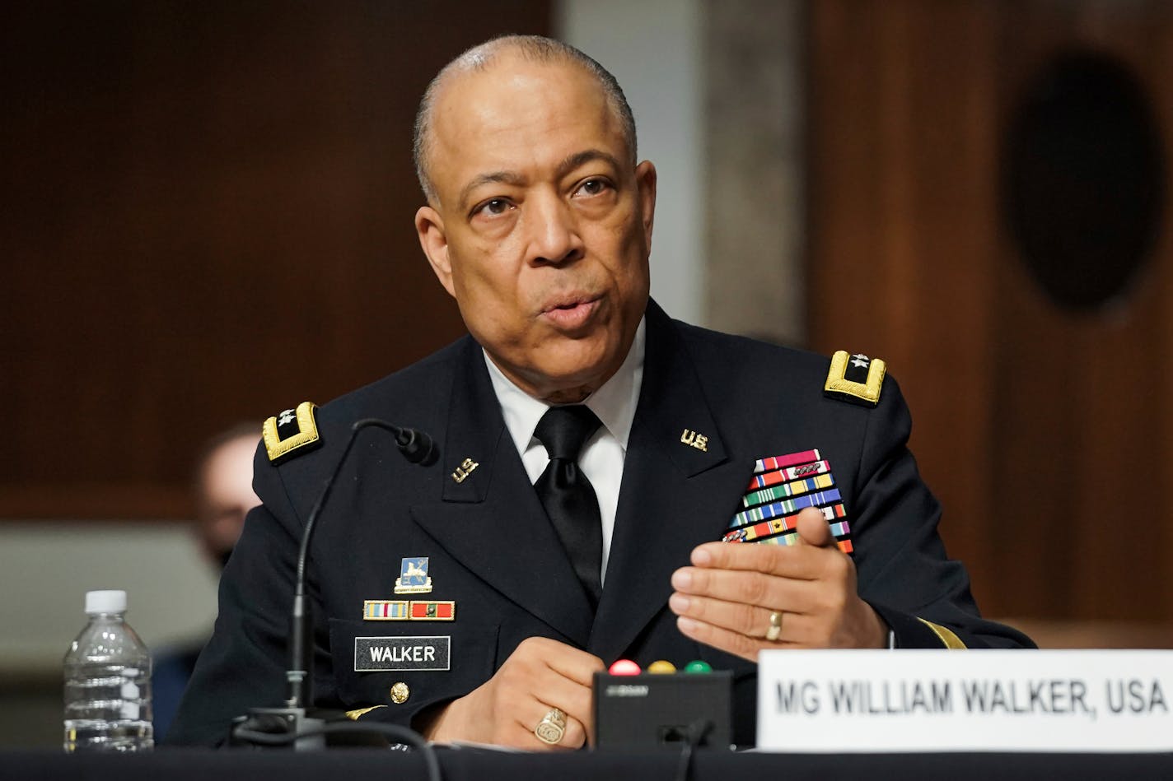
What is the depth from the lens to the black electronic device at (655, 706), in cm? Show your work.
Opposite edges: (593, 710), (732, 710)
Real size across the view ~ 10.2 cm
Apparent size = 732 - 593 = 139 px
Focal length ~ 7500 px
Distance from the camera = focal length * real size / apparent size = 7500 * 10.2 / 139 = 550.4 cm
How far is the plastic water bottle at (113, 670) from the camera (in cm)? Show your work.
Opposite edges: (108, 590), (108, 751)
Real size across the view ~ 12.5 cm
Apparent size = 751 - 590 = 161 px
Distance from the camera = focal length * real size / apparent size = 7500 * 12.5 / 161 = 582.3 cm
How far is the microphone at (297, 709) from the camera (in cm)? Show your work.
Opposite edges: (419, 431), (305, 749)
Real size across the view ~ 25.2 cm
Apparent size = sqrt((419 - 305)**2 + (749 - 431)**2) = 338 px
Distance from the camera = focal length * real size / apparent size = 7500 * 25.2 / 338 = 559.2 cm
